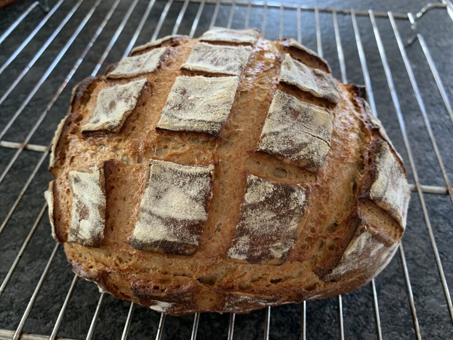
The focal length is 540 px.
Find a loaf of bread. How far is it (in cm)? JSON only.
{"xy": [224, 177], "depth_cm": 32.2}
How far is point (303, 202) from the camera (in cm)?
31.6
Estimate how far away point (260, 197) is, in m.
0.313
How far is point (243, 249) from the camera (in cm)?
31.5
